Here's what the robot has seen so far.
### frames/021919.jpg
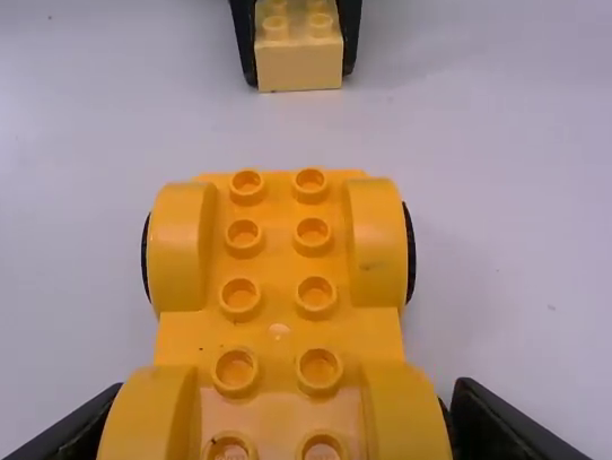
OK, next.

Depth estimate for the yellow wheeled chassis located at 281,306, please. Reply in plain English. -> Roughly 0.093 m.
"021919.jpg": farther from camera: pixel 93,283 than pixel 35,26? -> nope
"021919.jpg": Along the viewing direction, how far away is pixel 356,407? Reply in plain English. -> It's roughly 0.081 m from the lens.
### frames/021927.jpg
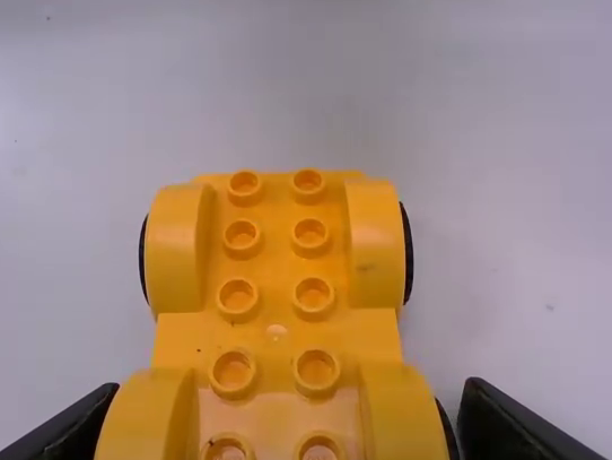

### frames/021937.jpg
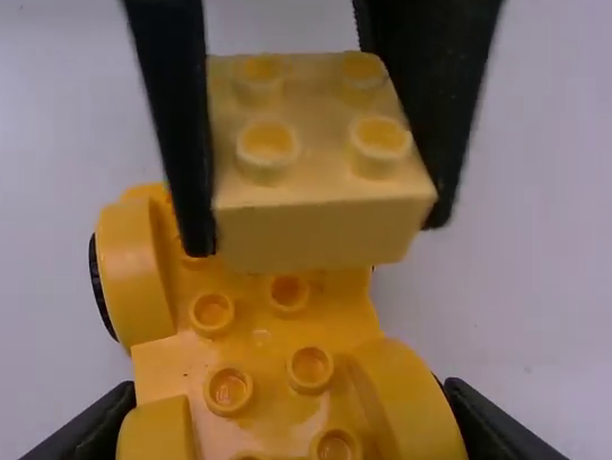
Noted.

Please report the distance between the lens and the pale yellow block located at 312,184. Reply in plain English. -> The camera is 0.063 m from the pale yellow block located at 312,184.
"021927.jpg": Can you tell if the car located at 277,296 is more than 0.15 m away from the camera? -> nope
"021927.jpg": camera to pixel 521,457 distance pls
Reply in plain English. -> It's roughly 0.070 m from the lens.
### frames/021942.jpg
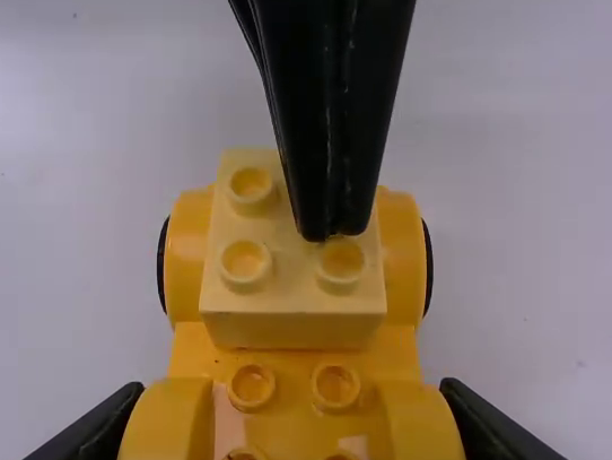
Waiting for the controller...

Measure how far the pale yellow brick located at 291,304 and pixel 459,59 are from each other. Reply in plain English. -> I get 0.152 m.
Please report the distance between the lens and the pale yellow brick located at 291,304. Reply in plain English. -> Somewhere near 0.080 m.
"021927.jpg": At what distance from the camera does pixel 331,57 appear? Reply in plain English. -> Around 0.188 m.
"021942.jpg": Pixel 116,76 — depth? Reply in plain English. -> It's about 0.181 m away.
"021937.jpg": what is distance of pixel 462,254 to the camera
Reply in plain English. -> It's roughly 0.129 m from the lens.
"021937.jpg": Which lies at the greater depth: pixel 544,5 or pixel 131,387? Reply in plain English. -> That would be pixel 544,5.
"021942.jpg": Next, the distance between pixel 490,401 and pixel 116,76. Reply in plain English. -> About 0.178 m.
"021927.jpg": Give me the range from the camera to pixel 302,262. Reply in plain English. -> Pixel 302,262 sits about 0.098 m away.
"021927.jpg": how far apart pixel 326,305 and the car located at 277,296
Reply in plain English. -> roughly 0.011 m
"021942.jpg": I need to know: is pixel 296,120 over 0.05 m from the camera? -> yep
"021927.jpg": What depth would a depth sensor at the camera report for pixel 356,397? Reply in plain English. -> Estimated at 0.081 m.
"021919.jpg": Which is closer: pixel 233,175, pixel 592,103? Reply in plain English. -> Pixel 233,175 sits closer.
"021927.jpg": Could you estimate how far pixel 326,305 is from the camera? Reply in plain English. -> Pixel 326,305 sits about 0.089 m away.
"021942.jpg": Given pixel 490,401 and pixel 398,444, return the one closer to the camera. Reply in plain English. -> Pixel 398,444, by the look of it.
